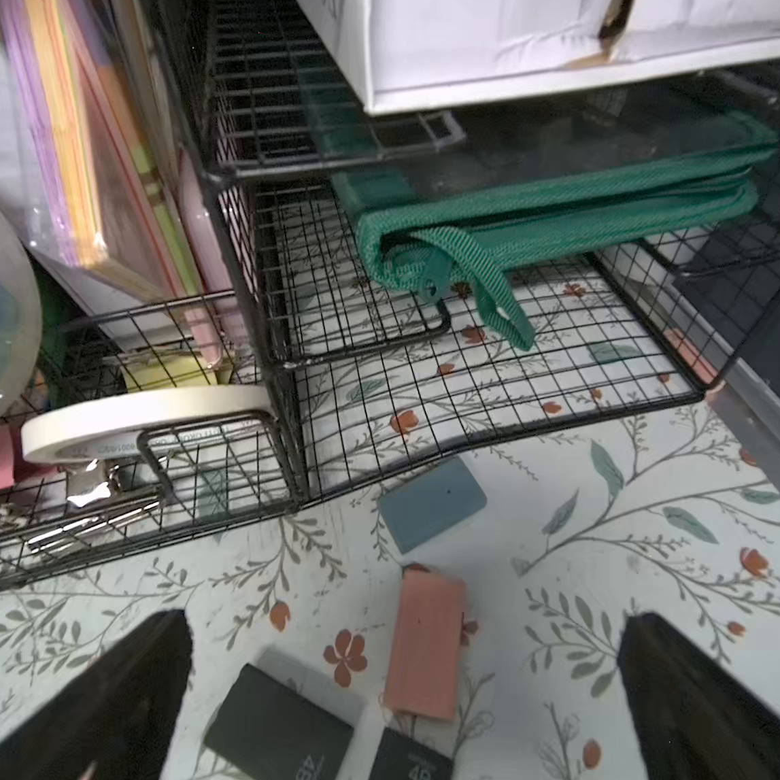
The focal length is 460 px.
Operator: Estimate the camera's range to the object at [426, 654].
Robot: 0.165 metres
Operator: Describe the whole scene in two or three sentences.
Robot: A black wire organizer stands on a white surface patterned with leaves and reddish flowers, holding a zippered pouch, a roll of tape, metal clips and colorful paper. In front of it lie a few small rectangular blocks in blue-grey, salmon pink and dark grey. Two dark, blurry gripper fingers reach in from the bottom corners.
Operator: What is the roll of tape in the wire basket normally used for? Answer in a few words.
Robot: Sticking things together
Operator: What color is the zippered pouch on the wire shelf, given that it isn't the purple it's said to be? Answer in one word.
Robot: Green
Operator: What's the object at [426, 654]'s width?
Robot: 0.024 metres
